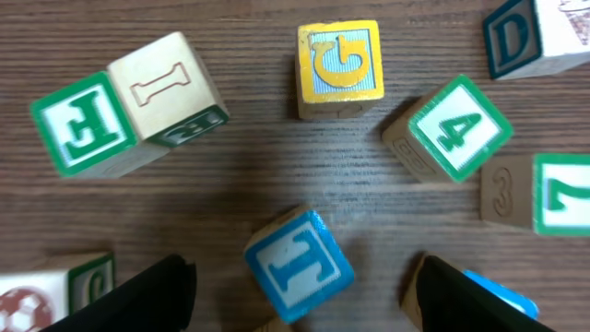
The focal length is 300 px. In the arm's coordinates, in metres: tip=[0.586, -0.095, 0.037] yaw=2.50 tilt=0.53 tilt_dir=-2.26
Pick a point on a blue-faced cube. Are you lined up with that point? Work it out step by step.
Blue-faced cube: at (301, 268)
Spot straight below the gripper: (292, 266)
Error right in the picture ~ 0.003 m
Error up in the picture ~ -0.001 m
Picture right, in the arm's axes = (cos(yaw), sin(yaw)) = (cos(2.50), sin(2.50)) = (-0.801, 0.598)
Picture up, in the arm's axes = (-sin(yaw), cos(yaw)) = (-0.598, -0.801)
Move = error right * picture right + error up * picture up = 0.003 * (-0.801, 0.598) + (-0.001) * (-0.598, -0.801) = (-0.002, 0.003) m
New position = tip + move = (0.586, -0.095) + (-0.002, 0.003) = (0.584, -0.092) m
Length of the move = sqrt((-0.002)**2 + 0.003**2) = 0.004 m
Lined up (within 0.02 m)? 0.004 < 0.02, so yes
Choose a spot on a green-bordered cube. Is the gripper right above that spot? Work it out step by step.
Green-bordered cube: at (536, 184)
Spot straight below the gripper: (292, 266)
Error right in the picture ~ 0.088 m
Error up in the picture ~ 0.029 m
Picture right, in the arm's axes = (cos(yaw), sin(yaw)) = (cos(2.50), sin(2.50)) = (-0.801, 0.598)
Picture up, in the arm's axes = (-sin(yaw), cos(yaw)) = (-0.598, -0.801)
Move = error right * picture right + error up * picture up = 0.088 * (-0.801, 0.598) + 0.029 * (-0.598, -0.801) = (-0.088, 0.029) m
New position = tip + move = (0.586, -0.095) + (-0.088, 0.029) = (0.498, -0.066) m
Length of the move = sqrt((-0.088)**2 + 0.029**2) = 0.093 m
Lined up (within 0.02 m)? 0.093 >= 0.02, so no
